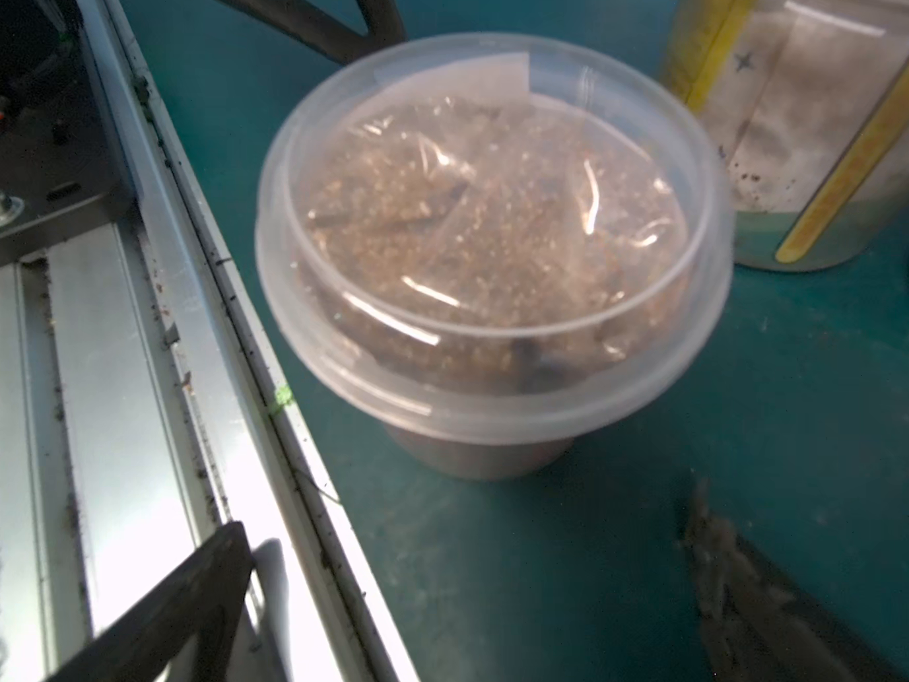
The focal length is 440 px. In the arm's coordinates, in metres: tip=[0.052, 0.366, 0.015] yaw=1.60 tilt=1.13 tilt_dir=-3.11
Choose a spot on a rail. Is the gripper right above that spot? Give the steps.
Rail: pixel (100, 406)
Where the gripper would land: (460, 563)
Error right in the image ≈ -0.100 m
Error up in the image ≈ 0.036 m
Image right, in the arm's axes = (cos(yaw), sin(yaw)) = (cos(1.60), sin(1.60)) = (-0.029, 1.000)
Image up, in the arm's axes = (-sin(yaw), cos(yaw)) = (-1.000, -0.029)
Move = error right × image right + error up × image up = -0.100 × (-0.029, 1.000) + 0.036 × (-1.000, -0.029) = (-0.033, -0.101) m
Goal = tip + move = (0.052, 0.366) + (-0.033, -0.101) = (0.019, 0.265) m
Distance to move = √((-0.033)² + (-0.101)²) = 0.106 m
Lined up (within 0.02 m)? 0.106 ≥ 0.02, so no
